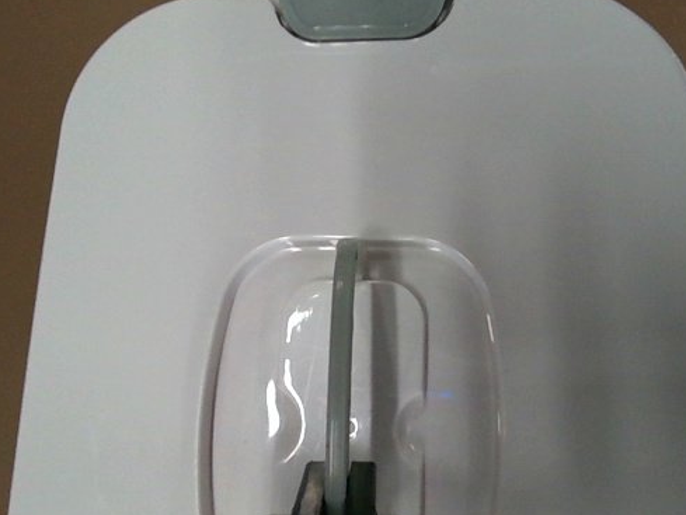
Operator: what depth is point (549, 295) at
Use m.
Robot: 0.183 m
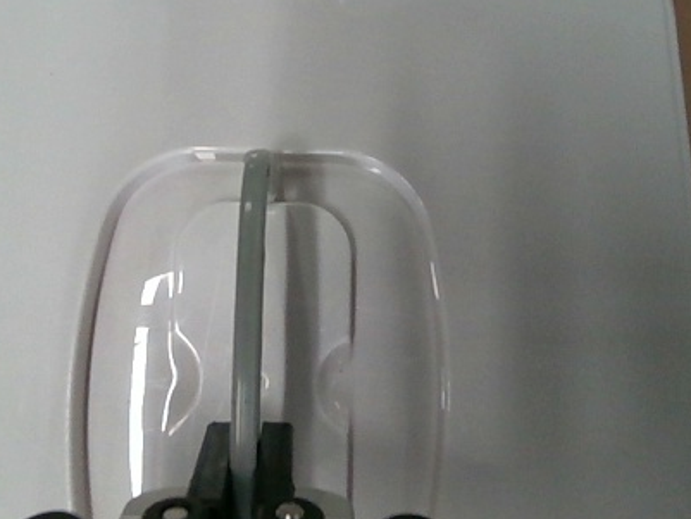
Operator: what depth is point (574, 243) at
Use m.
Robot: 0.179 m
